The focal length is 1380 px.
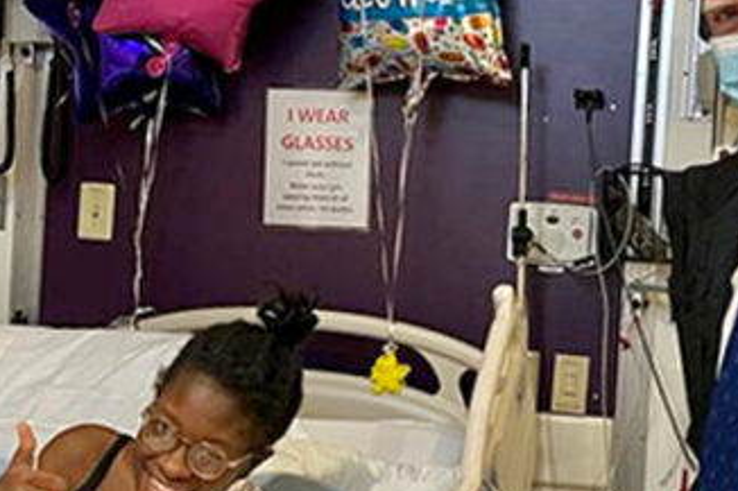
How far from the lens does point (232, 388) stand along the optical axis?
1808 mm

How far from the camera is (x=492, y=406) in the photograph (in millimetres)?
2115

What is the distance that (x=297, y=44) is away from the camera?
9.55 feet

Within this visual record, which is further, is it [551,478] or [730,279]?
[551,478]

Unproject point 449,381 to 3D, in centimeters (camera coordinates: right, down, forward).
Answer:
(16, 28, 279)

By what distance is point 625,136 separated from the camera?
110 inches

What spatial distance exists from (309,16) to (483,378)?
109 cm

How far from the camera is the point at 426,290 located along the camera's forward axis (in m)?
2.87

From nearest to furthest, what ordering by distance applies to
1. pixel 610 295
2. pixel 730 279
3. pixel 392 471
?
pixel 730 279 → pixel 392 471 → pixel 610 295

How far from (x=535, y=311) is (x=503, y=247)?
0.15 meters

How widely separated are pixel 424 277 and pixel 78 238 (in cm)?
77

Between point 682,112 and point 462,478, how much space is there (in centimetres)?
104

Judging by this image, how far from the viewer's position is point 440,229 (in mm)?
2866

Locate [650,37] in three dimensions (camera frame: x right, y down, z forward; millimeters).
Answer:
(557, -409, 2757)

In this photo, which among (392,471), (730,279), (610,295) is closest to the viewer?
(730,279)

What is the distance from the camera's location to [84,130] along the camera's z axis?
3014mm

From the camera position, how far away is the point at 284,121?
2.92 meters

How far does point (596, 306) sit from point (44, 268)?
3.96 feet

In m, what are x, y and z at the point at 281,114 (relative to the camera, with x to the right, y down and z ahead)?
(-0.18, -0.27, 2.92)

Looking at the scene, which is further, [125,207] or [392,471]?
[125,207]

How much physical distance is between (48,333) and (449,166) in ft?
2.88

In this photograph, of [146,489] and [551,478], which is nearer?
[146,489]

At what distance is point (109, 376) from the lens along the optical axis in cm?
246
